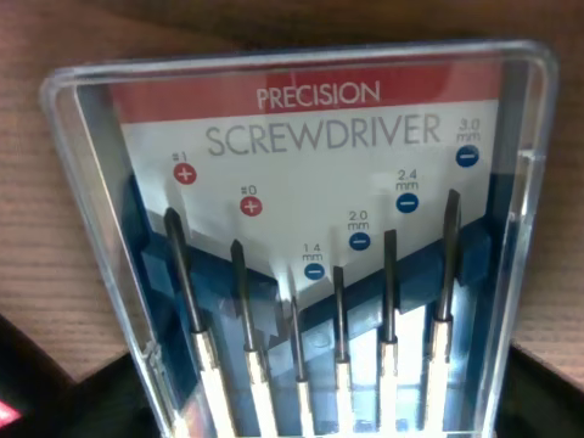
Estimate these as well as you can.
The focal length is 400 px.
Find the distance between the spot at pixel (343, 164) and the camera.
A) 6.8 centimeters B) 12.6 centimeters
A)
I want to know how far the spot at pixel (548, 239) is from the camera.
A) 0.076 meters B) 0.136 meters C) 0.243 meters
A)
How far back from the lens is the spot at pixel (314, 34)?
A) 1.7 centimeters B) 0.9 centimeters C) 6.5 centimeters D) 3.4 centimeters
C)
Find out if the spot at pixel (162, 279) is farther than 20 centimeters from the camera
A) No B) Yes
A)
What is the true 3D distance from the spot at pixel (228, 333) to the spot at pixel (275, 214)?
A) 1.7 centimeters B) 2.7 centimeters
B)
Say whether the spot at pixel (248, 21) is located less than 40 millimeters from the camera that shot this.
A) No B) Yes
A)
